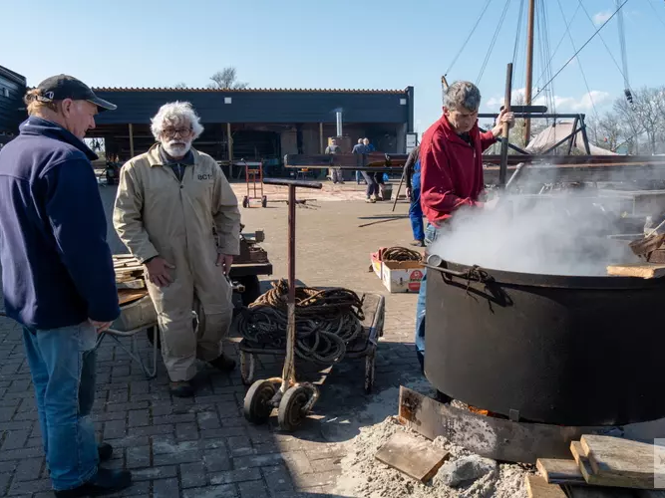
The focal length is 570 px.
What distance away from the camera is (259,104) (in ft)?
93.2

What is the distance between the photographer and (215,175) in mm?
3988

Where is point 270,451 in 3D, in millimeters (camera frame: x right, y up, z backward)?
(-349, -1146, -3224)

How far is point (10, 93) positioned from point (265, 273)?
2200 cm

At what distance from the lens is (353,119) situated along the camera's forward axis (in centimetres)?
2875

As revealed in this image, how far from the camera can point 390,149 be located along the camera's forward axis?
30.5m

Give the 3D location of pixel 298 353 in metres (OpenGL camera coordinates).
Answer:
(-0.22, -0.69, -3.79)

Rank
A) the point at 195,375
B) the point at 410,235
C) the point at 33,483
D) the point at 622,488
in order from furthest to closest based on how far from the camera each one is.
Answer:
the point at 410,235, the point at 195,375, the point at 33,483, the point at 622,488

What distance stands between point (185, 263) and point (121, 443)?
1.19 meters

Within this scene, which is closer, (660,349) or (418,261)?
(660,349)

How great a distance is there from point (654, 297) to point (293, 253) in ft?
6.43

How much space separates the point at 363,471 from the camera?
9.68 feet

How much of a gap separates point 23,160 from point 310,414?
2256 mm

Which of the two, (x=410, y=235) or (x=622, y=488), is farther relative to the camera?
(x=410, y=235)

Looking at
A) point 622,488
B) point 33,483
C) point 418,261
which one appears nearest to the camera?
point 622,488

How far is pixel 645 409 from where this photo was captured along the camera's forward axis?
2.58 m

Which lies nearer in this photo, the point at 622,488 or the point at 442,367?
the point at 622,488

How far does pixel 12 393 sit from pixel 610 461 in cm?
377

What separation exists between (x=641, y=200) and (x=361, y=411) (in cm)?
669

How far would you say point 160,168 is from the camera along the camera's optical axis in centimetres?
380

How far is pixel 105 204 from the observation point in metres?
16.9

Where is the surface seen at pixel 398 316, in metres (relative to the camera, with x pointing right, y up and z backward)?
(0.67, -0.69, -5.83)

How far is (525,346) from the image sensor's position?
2.57 meters
